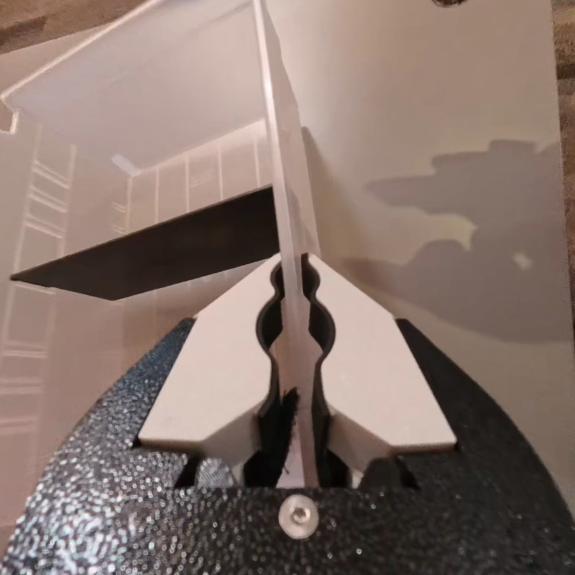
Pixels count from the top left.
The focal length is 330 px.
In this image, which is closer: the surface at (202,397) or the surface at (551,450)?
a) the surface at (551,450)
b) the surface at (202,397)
b
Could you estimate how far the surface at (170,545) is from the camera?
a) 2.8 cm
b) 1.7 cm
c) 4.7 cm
c
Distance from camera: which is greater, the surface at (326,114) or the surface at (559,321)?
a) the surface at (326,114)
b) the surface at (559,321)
a
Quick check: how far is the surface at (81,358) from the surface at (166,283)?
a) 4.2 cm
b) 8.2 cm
b
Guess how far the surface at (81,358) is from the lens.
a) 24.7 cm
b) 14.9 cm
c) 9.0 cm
a
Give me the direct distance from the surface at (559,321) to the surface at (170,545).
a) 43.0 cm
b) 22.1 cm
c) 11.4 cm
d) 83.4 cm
b
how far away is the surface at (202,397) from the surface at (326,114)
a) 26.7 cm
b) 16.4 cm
a
